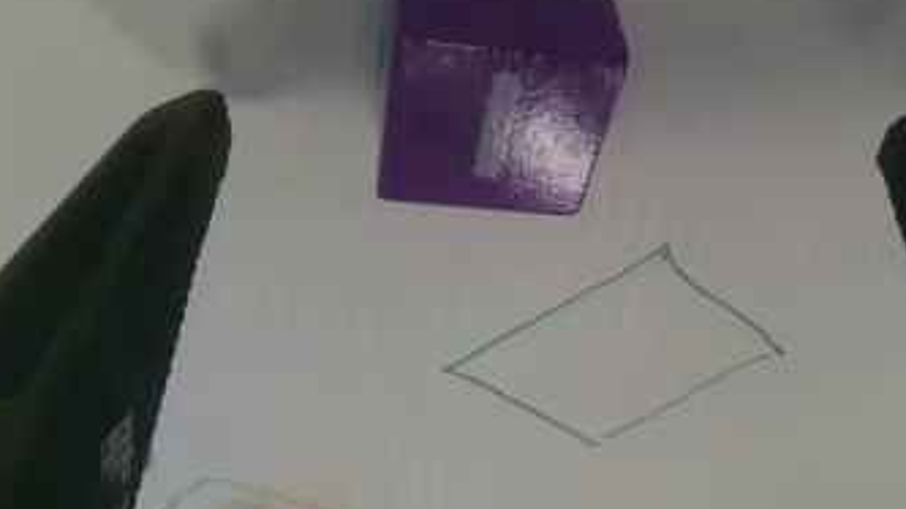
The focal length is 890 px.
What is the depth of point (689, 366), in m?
0.183
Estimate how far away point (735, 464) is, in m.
0.210
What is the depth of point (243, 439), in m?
0.194
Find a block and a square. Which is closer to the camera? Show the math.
Block: pixel (507, 53), depth ≈ 11.0 cm
Square: pixel (640, 341), depth ≈ 17.6 cm
Comparison: 11.0 < 17.6
Closer to the camera: block
